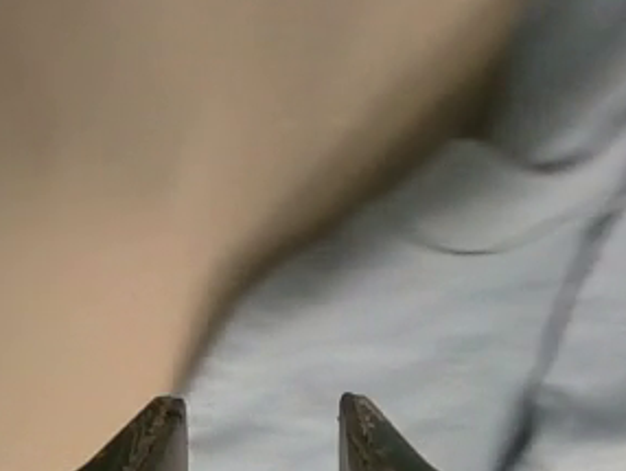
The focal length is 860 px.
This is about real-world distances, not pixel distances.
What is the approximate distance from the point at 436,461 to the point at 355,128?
0.109 m

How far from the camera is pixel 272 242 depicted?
0.194 meters

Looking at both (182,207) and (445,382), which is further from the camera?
(445,382)

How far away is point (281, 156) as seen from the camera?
18.4cm

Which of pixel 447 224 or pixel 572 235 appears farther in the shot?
pixel 572 235

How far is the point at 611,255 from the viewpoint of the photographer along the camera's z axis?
8.76 inches

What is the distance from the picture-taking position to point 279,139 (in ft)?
0.597

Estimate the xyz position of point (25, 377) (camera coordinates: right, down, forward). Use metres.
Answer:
(-0.067, 0.033, 0.193)

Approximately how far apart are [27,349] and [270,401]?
6.2 cm

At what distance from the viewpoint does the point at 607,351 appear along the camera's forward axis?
0.241 metres

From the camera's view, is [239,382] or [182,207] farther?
[239,382]

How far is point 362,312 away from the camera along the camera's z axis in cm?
20.3

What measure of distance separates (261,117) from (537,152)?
0.181ft

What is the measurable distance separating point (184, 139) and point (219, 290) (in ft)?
0.125

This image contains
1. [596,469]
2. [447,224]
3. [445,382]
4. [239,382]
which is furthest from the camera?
[596,469]

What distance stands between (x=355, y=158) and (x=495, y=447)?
108mm

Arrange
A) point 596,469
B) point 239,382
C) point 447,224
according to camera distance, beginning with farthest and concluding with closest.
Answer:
1. point 596,469
2. point 239,382
3. point 447,224

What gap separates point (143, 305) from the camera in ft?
0.631

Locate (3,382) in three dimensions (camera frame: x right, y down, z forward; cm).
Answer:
(-7.2, 3.4, 19.2)

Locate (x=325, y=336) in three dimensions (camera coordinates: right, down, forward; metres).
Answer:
(0.003, 0.024, 0.205)

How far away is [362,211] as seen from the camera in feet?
0.614

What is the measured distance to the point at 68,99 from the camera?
0.542 feet
